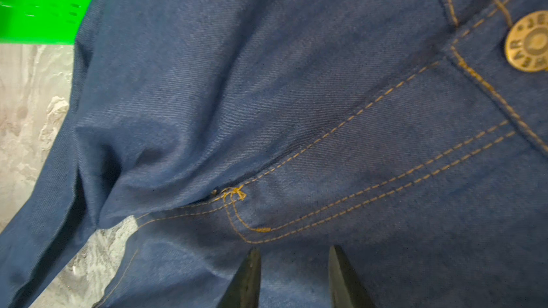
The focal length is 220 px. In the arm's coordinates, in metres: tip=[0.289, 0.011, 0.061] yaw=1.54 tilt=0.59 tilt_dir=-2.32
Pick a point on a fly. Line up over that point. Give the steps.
Fly: pixel (367, 179)
Where the gripper would land: (322, 215)
Offset right in the picture ≈ 0.025 m
Offset up in the picture ≈ 0.025 m
Picture right, in the arm's axes = (cos(yaw), sin(yaw)) = (cos(1.54), sin(1.54)) = (0.031, 1.000)
Picture up, in the arm's axes = (-sin(yaw), cos(yaw)) = (-1.000, 0.031)
Move = offset right × picture right + offset up × picture up = 0.025 × (0.031, 1.000) + 0.025 × (-1.000, 0.031) = (-0.024, 0.026) m
Target = tip + move = (0.289, 0.011) + (-0.024, 0.026) = (0.265, 0.037) m
Distance to move = √((-0.024)² + 0.026²) = 0.035 m
Lined up already (within 0.02 m)? 0.035 ≥ 0.02, so no
